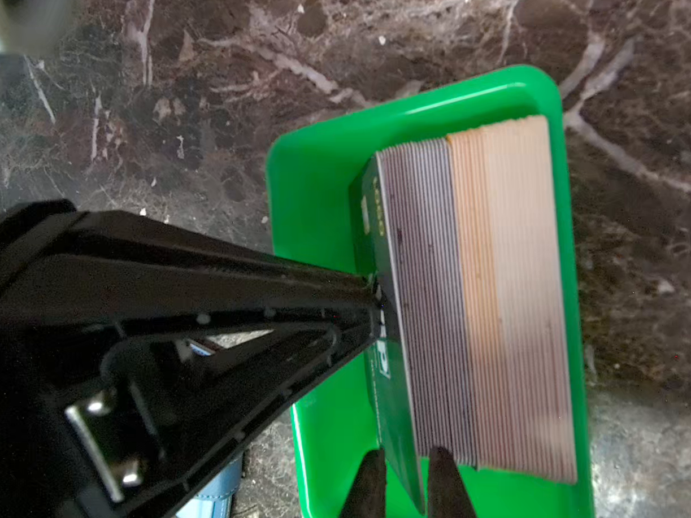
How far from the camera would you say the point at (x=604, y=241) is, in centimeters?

approximately 11.2 centimeters

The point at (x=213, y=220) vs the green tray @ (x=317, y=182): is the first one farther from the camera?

yes

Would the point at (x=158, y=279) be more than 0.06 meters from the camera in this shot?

yes

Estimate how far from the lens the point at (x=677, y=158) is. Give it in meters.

approximately 0.099 meters

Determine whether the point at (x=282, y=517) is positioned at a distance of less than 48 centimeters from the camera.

yes

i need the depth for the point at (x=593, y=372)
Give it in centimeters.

approximately 11.7 centimeters

